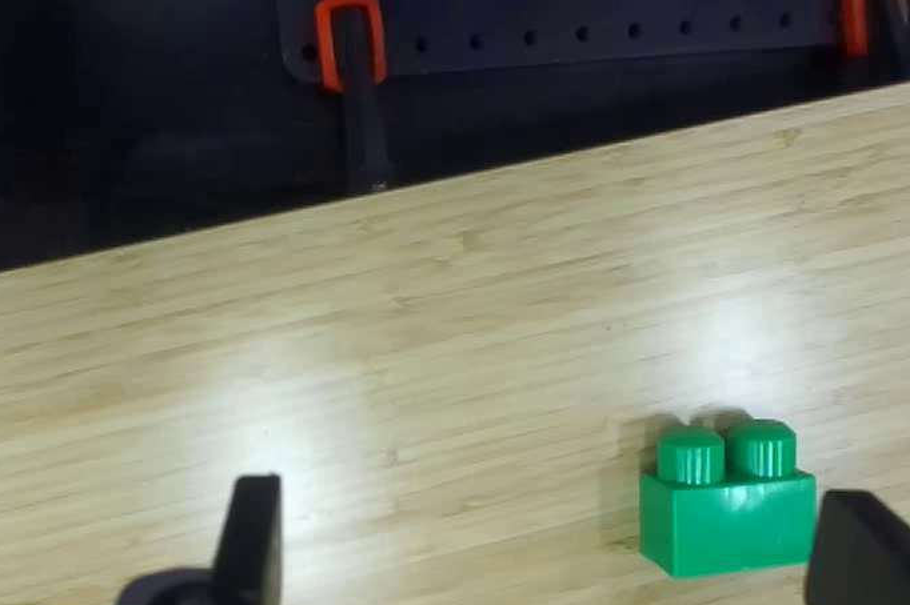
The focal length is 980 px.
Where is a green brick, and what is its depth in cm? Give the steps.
Position in the image: (730, 492)
Opposite edges: (640, 507), (816, 489)
Apparent size = √((816 − 640)² + (507 − 489)²) = 177 px
Physical size ≈ 7.1 cm
Depth = focal length × physical size / apparent size = 980 × 7.1 / 177 = 39.3 cm
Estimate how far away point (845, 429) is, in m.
0.441
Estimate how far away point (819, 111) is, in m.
0.413
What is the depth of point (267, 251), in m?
0.389
